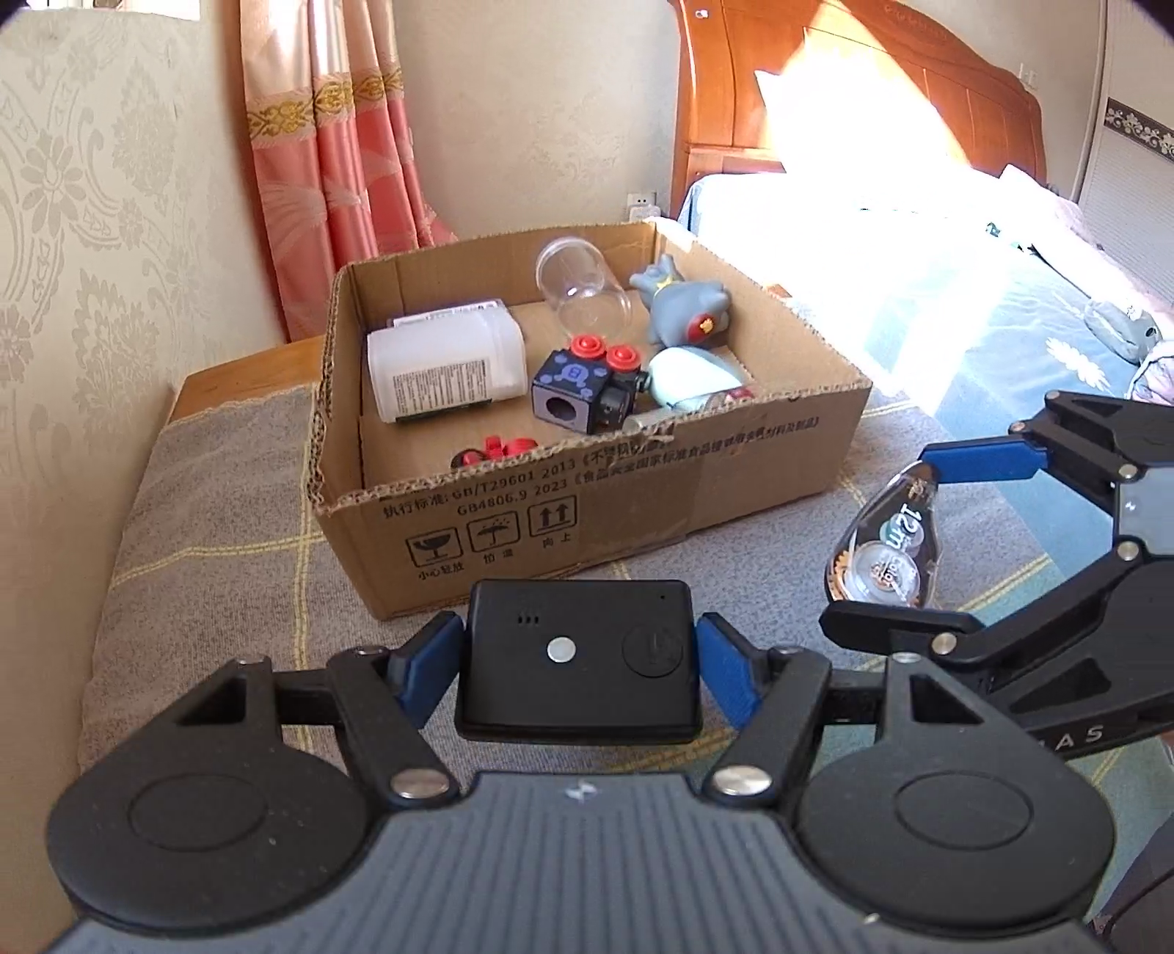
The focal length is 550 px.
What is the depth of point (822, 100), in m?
1.039
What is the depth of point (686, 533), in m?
0.261
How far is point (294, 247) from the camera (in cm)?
68.3
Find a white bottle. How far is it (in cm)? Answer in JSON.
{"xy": [446, 359], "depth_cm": 27.3}
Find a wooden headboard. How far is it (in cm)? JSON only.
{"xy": [963, 100], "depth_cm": 112.9}
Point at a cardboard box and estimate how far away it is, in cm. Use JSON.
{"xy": [413, 531], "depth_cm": 19.6}
